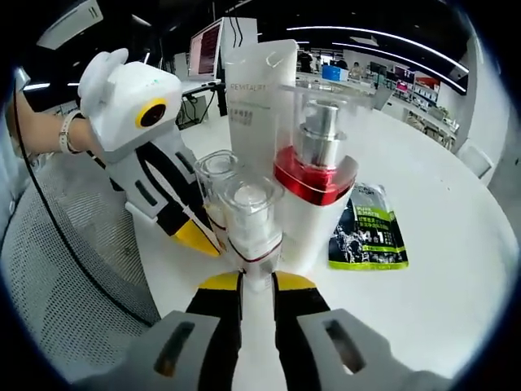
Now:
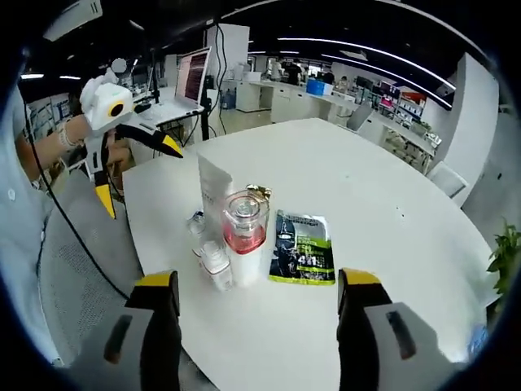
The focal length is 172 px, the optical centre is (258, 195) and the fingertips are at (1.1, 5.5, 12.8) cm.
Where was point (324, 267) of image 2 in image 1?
[393, 245]
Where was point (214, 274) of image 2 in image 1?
[252, 262]
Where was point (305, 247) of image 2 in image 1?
[368, 219]
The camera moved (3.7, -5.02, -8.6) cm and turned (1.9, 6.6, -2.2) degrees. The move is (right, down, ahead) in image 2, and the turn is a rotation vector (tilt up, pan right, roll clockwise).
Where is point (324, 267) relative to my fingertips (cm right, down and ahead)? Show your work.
Same point in image 1: (393, 245)
Lens distortion: too large to triangulate
Depth by eye ~ 26.8 cm
Right of the camera ~ 11.6 cm
Down from the camera ~ 12.7 cm
Offset = (right, down, depth) - fingertips = (11.6, 12.7, 26.8) - (1.1, 5.5, 12.8) = (10.5, 7.2, 14.0) cm
Is that point where the fingertips would close? no
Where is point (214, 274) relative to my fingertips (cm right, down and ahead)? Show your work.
Same point in image 1: (252, 262)
Lens distortion: too large to triangulate
Depth by eye ~ 18.1 cm
Right of the camera ~ -5.2 cm
Down from the camera ~ 9.3 cm
Offset = (right, down, depth) - fingertips = (-5.2, 9.3, 18.1) - (1.1, 5.5, 12.8) = (-6.3, 3.8, 5.3) cm
Is that point where the fingertips would close? no
